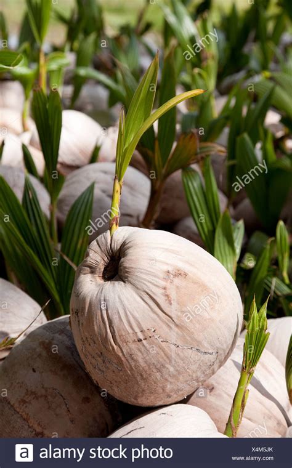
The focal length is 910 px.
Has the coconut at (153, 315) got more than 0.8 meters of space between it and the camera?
yes
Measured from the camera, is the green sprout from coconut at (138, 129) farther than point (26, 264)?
no
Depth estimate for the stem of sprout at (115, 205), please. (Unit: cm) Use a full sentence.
The stem of sprout at (115, 205) is at a depth of 113.9 centimeters.
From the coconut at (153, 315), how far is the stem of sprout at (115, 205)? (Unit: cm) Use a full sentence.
Taking depth into account, the coconut at (153, 315) and the stem of sprout at (115, 205) are 14.9 centimeters apart.
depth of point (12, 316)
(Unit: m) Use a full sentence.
From where the picture was taken, point (12, 316) is about 1.351 meters away.
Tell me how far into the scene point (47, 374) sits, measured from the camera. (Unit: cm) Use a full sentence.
The distance from the camera to point (47, 374) is 121.3 centimeters.
